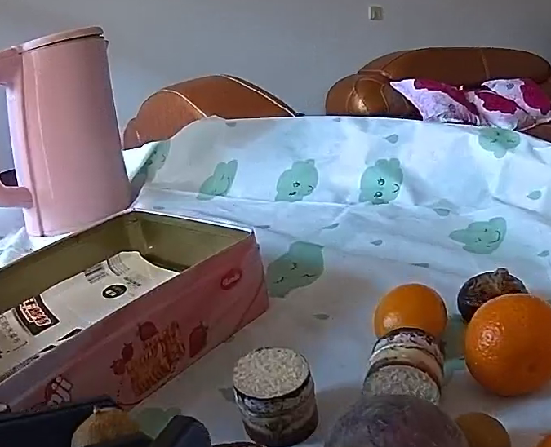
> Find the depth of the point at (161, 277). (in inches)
14.6 in
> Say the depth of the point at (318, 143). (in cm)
54.6 cm
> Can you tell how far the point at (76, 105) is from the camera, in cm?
50.7 cm
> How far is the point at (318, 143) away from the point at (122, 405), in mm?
382 mm
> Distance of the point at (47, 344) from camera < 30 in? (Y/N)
Y
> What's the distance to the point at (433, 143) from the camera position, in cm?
47.6 cm
